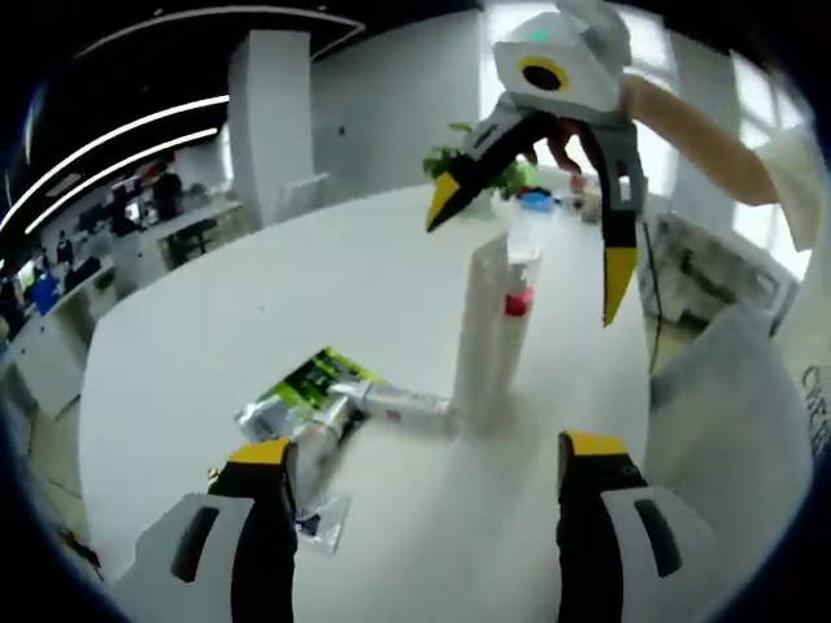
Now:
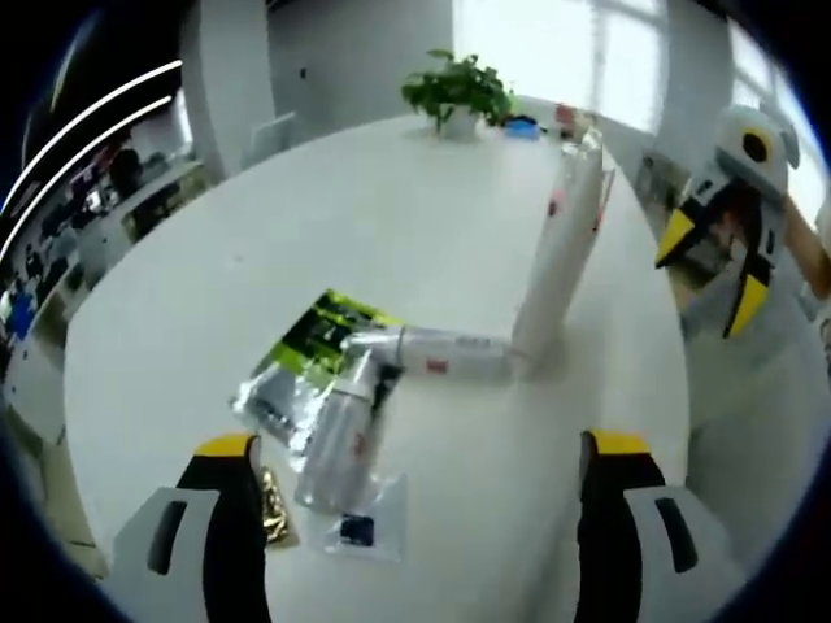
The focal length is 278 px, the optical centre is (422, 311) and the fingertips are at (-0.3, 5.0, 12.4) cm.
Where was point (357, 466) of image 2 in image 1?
[318, 477]
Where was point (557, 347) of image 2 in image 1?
[505, 411]
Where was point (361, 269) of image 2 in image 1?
[357, 333]
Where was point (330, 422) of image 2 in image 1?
[305, 440]
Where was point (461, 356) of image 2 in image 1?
[411, 409]
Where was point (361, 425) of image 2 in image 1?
[328, 449]
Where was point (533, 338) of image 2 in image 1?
[469, 402]
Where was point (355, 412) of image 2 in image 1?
[326, 438]
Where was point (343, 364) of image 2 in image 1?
[327, 404]
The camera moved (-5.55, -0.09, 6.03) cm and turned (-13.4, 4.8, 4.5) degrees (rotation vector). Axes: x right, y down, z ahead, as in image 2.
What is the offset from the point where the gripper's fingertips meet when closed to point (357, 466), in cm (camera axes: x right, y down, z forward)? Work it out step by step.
Match in image 1: (318, 477)
Lens distortion: too large to triangulate
Estimated depth ≈ 16.1 cm
Right of the camera ≈ -4.3 cm
Down from the camera ≈ 10.3 cm
From the fingertips = (right, down, depth) - fingertips = (-4.3, 10.3, 16.1) - (-0.3, 5.0, 12.4) = (-4.0, 5.3, 3.7) cm
Would the fingertips close on that exact spot? no
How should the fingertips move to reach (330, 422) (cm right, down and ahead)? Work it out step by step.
Match in image 1: (305, 440)
Lens distortion: too large to triangulate
Estimated depth ≈ 16.3 cm
Right of the camera ≈ -6.0 cm
Down from the camera ≈ 7.2 cm
From the fingertips = (right, down, depth) - fingertips = (-6.0, 7.2, 16.3) - (-0.3, 5.0, 12.4) = (-5.7, 2.2, 3.9) cm
Would the fingertips close on that exact spot? no
